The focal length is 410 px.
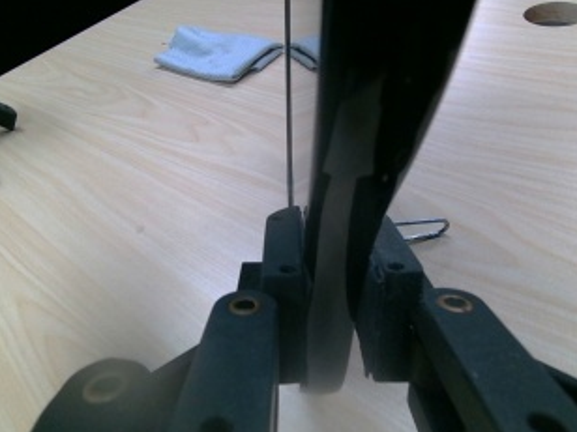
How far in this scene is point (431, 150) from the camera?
0.266 m

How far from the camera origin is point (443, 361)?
63 mm

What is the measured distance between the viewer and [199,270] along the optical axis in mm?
236

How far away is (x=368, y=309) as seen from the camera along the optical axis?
81mm

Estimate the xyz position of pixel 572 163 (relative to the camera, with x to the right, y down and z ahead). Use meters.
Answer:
(0.165, -0.031, 0.236)

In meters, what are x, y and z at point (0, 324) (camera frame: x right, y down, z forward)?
(-0.169, 0.064, 0.237)

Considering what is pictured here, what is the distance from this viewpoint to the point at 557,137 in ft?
0.826

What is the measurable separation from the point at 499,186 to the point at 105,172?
0.921ft

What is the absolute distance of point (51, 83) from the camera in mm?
464

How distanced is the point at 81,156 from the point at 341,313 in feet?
1.084

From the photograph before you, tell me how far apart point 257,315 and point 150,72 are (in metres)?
0.424

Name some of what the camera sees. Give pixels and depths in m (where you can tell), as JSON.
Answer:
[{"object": "cloth", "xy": [214, 53], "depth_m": 0.410}, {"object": "thin metal wire", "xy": [289, 105]}]

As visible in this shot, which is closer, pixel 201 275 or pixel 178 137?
pixel 201 275

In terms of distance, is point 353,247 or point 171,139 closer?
point 353,247

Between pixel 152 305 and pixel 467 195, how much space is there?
0.189m

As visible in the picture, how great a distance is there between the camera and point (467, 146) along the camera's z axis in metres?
0.262

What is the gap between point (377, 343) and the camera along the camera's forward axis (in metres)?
0.079
